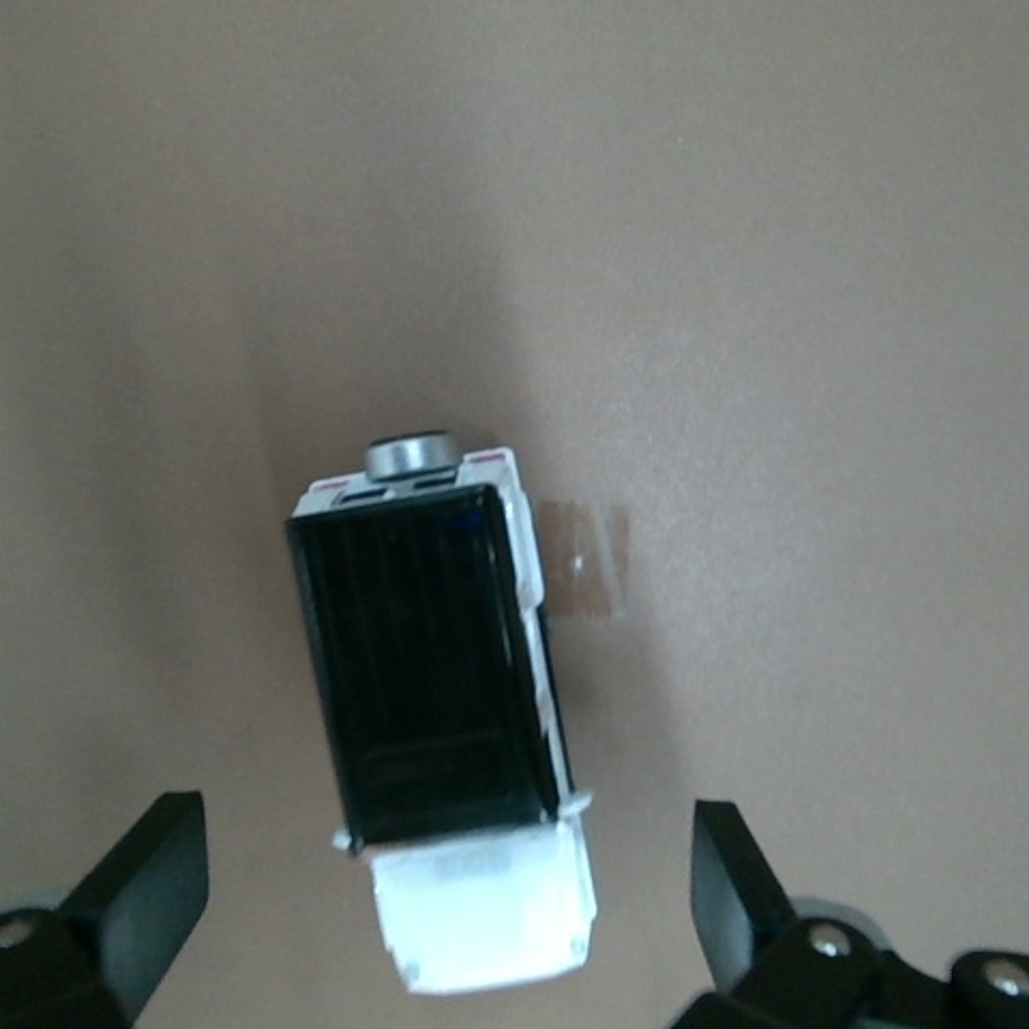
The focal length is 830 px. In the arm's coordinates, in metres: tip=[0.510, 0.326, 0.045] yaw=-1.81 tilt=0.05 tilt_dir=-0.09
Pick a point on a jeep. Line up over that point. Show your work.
Jeep: at (440, 706)
Where the gripper would land: (458, 808)
Offset right in the picture ≈ -0.003 m
Offset up in the picture ≈ 0.021 m
Picture right, in the arm's axes = (cos(yaw), sin(yaw)) = (cos(-1.81), sin(-1.81)) = (-0.237, -0.972)
Picture up, in the arm's axes = (-sin(yaw), cos(yaw)) = (0.972, -0.237)
Move = offset right × picture right + offset up × picture up = -0.003 × (-0.237, -0.972) + 0.021 × (0.972, -0.237) = (0.021, -0.002) m
Target = tip + move = (0.510, 0.326) + (0.021, -0.002) = (0.531, 0.324) m
Distance to move = √(0.021² + (-0.002)²) = 0.021 m
Lined up to begin with (within 0.02 m)? 0.021 ≥ 0.02, so no
